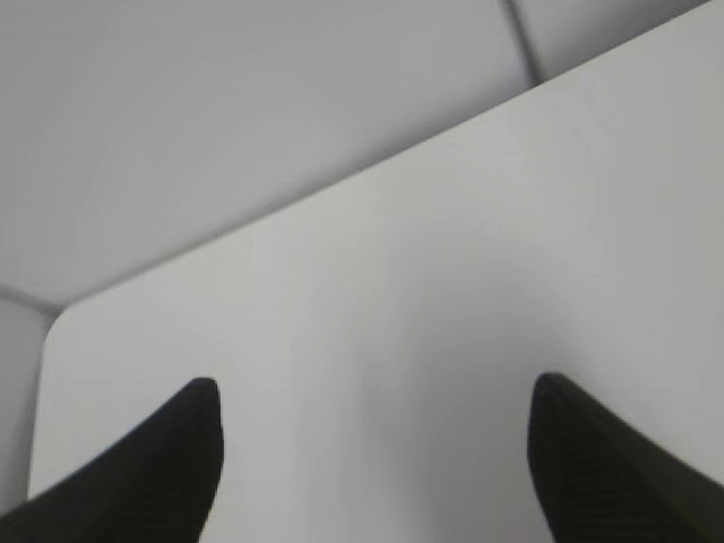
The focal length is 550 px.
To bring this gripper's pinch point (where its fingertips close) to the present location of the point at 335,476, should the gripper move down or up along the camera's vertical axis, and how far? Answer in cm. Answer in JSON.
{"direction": "down", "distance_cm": 7.4}

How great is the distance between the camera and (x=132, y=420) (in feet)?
1.104

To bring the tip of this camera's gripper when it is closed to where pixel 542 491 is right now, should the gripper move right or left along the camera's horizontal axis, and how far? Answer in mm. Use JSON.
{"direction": "right", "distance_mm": 34}

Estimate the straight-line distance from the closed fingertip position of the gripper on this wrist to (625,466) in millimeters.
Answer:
53

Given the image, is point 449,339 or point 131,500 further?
point 449,339

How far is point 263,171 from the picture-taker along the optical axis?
0.345m

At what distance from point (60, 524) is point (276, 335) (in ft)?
0.818

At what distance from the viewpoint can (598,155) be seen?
0.923 feet

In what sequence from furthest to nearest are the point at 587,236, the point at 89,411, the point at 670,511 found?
the point at 89,411
the point at 587,236
the point at 670,511

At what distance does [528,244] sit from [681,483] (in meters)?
0.204

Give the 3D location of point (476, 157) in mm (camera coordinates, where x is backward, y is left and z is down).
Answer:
(-315, -65, -54)

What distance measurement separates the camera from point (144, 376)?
1.148ft

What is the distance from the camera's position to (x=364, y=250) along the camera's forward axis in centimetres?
31.8

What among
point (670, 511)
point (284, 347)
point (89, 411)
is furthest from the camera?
point (89, 411)

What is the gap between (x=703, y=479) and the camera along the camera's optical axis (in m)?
0.080

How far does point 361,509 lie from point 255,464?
0.065 metres

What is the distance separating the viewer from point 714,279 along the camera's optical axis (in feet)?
0.759

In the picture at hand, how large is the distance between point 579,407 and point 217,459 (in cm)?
7.2

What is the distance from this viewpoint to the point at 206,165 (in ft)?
1.084

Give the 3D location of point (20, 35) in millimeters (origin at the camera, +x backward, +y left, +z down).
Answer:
(-248, 151, -96)

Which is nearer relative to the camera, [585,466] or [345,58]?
[585,466]

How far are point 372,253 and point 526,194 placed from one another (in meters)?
0.089

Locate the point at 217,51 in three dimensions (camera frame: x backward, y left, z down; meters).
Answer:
(-0.276, 0.071, -0.099)

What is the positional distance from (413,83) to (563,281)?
142 mm

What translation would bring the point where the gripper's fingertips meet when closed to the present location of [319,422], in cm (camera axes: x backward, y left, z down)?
(-16.0, 2.4, 5.3)

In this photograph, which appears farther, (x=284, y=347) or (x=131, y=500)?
(x=284, y=347)

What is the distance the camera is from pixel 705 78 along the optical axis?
10.85 inches
